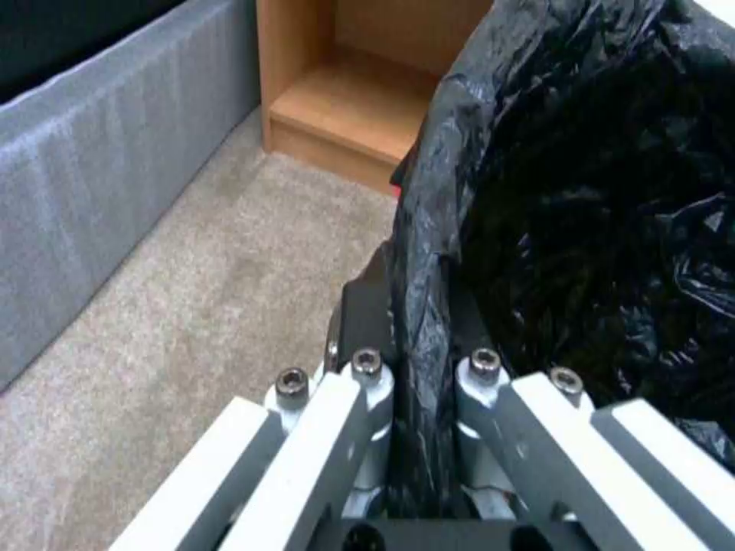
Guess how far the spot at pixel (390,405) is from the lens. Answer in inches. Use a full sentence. From where the picture was taken, the spot at pixel (390,405) is about 3.7 inches away.
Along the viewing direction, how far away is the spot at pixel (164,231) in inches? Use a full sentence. From the viewpoint of this photo, the spot at pixel (164,231) is 21.7 inches away.
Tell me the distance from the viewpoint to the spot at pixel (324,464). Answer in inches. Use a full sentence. The camera sees the spot at pixel (324,464) at a depth of 2.8 inches.
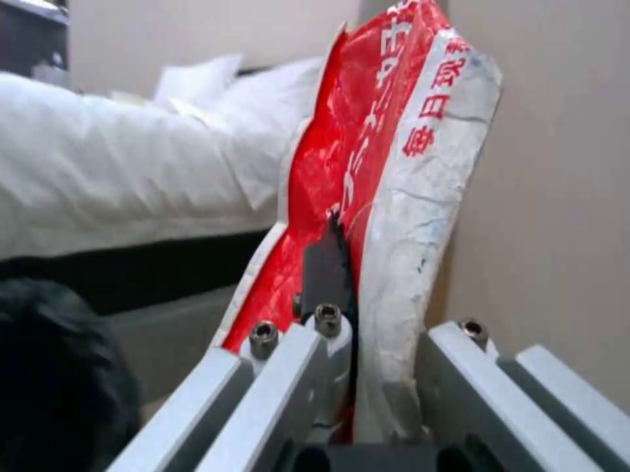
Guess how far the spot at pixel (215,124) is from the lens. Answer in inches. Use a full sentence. From where the picture was taken, the spot at pixel (215,124) is about 34.9 inches away.
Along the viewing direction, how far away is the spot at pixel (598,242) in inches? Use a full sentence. From the viewpoint of this photo, the spot at pixel (598,242) is 35.7 inches away.
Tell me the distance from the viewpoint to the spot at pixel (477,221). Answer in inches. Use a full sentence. The camera sees the spot at pixel (477,221) at a depth of 43.6 inches.
